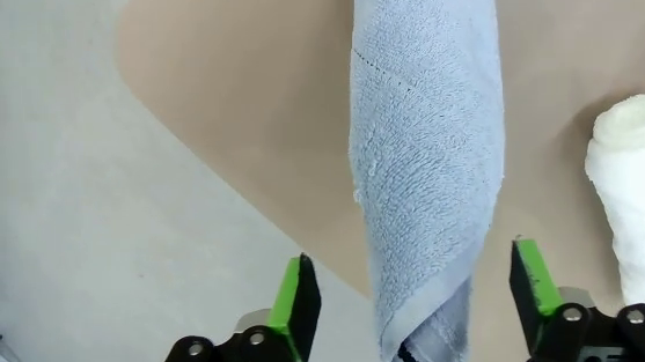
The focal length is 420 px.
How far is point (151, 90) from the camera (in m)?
0.278
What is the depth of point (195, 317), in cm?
154.2
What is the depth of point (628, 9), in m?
0.248
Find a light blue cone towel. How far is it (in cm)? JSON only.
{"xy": [429, 95], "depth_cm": 14.0}
